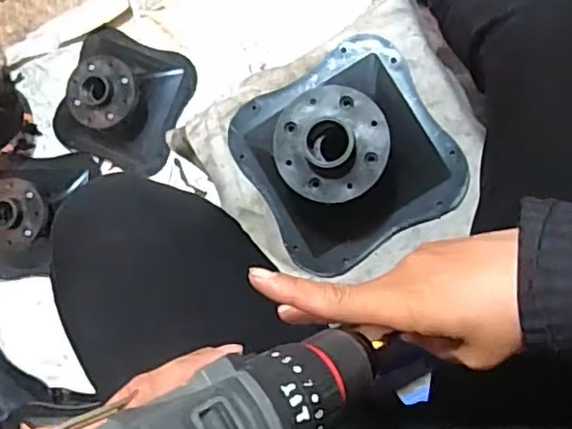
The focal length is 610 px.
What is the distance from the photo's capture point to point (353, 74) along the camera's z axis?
21.94 inches

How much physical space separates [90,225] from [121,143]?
1.153ft

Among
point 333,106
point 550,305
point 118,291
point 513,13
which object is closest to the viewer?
point 550,305

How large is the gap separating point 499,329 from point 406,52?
0.337 metres

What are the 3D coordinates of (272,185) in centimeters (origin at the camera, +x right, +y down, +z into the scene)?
(-1.1, -2.9, 57.6)

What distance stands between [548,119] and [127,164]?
621 mm

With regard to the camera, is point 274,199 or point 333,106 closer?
point 333,106

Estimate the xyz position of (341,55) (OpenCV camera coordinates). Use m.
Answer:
(0.053, -0.150, 0.561)

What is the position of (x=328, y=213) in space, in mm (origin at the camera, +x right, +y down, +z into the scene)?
(40, -2, 557)

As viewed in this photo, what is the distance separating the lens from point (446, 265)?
0.307 m

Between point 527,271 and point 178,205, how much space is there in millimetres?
355

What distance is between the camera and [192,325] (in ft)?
1.820

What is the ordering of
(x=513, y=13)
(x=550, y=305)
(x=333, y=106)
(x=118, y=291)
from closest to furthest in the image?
(x=550, y=305) → (x=513, y=13) → (x=333, y=106) → (x=118, y=291)

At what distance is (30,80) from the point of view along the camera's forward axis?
36.11 inches

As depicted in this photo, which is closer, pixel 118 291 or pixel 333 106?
pixel 333 106

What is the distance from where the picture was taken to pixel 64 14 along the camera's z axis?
91.1 centimetres

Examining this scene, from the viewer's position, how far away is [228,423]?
0.739ft

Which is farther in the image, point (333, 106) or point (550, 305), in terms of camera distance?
point (333, 106)

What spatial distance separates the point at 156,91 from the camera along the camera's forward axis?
2.783 feet

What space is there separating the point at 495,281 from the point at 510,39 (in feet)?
0.735

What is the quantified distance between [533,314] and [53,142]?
0.816 m

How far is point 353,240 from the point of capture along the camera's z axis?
55.8cm

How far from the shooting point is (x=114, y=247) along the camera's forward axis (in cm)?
55.0
